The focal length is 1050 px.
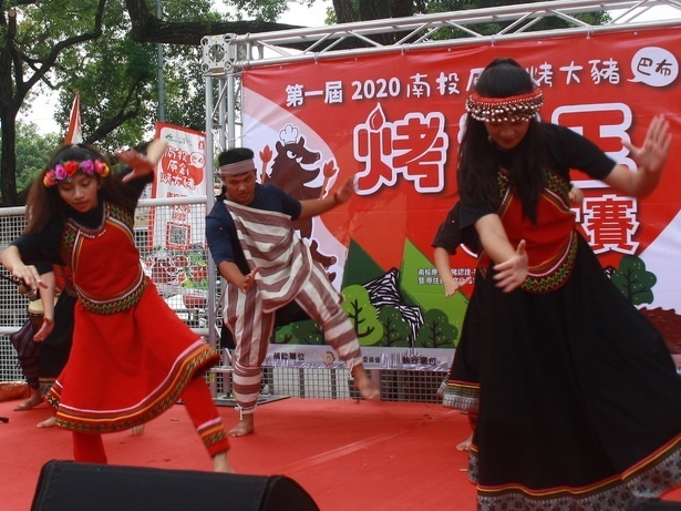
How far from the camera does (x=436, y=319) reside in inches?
259

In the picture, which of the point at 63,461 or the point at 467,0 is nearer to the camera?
the point at 63,461

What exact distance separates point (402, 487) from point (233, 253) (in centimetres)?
175

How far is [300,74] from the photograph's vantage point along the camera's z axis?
6909mm

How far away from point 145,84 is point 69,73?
1670 millimetres

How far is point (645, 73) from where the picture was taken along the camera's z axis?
6092mm

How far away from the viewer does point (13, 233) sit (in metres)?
8.14

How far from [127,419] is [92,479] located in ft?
4.87

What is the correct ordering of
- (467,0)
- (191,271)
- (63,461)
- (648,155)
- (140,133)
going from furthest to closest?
(140,133), (467,0), (191,271), (648,155), (63,461)

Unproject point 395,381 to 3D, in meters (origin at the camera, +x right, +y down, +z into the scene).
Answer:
(0.37, 0.87, 7.37)

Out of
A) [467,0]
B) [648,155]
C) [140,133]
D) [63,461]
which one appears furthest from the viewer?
[140,133]

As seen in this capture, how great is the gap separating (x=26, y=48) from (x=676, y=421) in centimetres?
2104

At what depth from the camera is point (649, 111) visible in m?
6.11

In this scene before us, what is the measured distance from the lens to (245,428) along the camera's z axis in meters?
6.37

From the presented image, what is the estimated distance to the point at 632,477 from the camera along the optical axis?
332 cm

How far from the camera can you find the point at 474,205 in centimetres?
344

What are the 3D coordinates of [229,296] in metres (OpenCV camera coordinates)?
(-0.68, 0.25, 6.40)

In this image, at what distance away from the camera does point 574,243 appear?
3498mm

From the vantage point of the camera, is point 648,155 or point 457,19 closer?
point 648,155

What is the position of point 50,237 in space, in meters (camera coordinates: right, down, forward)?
(-1.21, -0.07, 4.30)

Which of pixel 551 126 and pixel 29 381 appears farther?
pixel 29 381

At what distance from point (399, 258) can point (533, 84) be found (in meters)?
3.29

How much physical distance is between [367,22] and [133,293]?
10.1 feet
